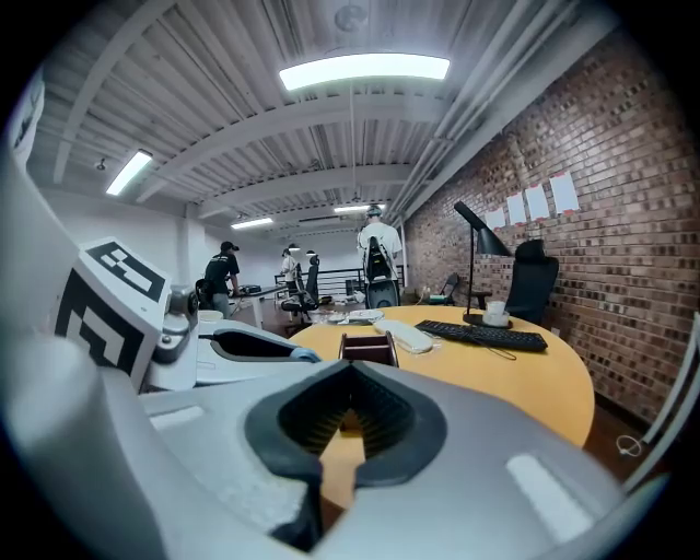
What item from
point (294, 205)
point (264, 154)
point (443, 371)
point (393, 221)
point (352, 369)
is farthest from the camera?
point (393, 221)

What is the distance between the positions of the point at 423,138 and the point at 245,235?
5457 mm

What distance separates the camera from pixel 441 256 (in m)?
3.048

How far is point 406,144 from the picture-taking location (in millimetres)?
2324

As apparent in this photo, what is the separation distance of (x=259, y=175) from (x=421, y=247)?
407.7 cm

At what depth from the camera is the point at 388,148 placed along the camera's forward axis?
243.2cm

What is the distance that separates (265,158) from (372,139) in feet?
6.115

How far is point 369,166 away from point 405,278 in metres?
3.495

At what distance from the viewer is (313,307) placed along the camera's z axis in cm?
250.7

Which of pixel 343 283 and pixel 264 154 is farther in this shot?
pixel 343 283

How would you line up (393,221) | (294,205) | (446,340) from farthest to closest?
1. (393,221)
2. (294,205)
3. (446,340)

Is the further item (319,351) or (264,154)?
(264,154)

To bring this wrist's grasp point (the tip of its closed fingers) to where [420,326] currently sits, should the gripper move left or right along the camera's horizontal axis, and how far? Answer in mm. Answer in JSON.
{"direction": "right", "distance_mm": 274}

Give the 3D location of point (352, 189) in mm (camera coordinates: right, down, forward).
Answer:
(26, -2268, 3902)

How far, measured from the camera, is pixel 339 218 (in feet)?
15.629

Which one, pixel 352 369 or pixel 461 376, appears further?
pixel 461 376

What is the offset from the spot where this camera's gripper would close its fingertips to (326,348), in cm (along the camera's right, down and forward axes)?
(-8.1, 18.9, 44.2)

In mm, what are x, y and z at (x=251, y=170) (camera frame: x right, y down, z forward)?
(-1949, -2112, 2574)

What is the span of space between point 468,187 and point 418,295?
3.090 meters

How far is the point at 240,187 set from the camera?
307.1cm

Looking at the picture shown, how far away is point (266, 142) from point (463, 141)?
2971 millimetres

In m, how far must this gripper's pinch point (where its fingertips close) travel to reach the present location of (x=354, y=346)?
0.251

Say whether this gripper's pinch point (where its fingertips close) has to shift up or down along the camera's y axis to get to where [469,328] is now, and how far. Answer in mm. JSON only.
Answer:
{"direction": "down", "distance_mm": 127}

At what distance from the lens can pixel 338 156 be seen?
103.25 inches

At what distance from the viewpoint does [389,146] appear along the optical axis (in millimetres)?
2375

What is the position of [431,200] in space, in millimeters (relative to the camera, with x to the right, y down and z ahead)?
(1706, -1677, 3150)

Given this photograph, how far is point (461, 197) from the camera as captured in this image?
2.159 m
